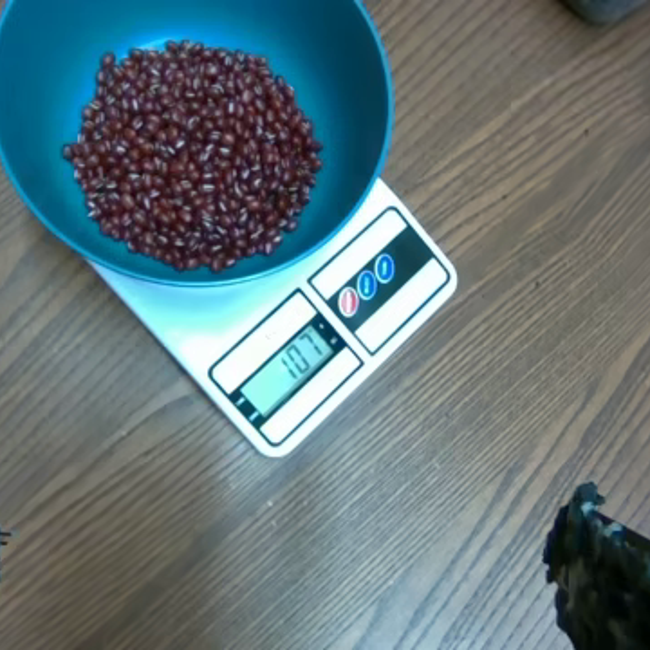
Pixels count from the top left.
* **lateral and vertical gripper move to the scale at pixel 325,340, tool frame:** right 2 centimetres and down 7 centimetres
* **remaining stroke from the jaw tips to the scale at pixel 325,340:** 21 centimetres
